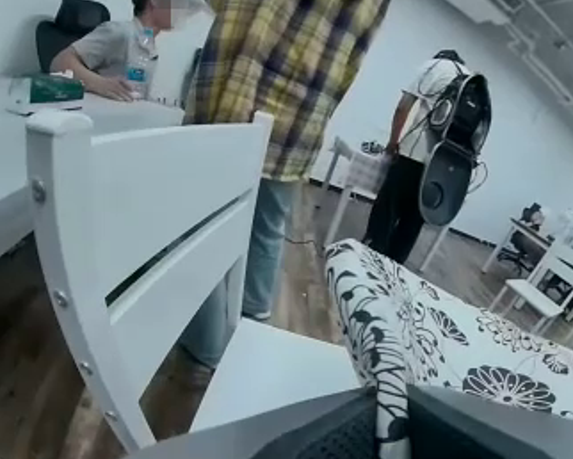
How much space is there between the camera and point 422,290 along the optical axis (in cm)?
31.1

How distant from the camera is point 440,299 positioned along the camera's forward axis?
305mm

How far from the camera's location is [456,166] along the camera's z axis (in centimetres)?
122.9

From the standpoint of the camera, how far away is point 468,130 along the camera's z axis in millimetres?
1181

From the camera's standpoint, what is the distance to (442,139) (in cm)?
118.2

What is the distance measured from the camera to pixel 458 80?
1.106 metres
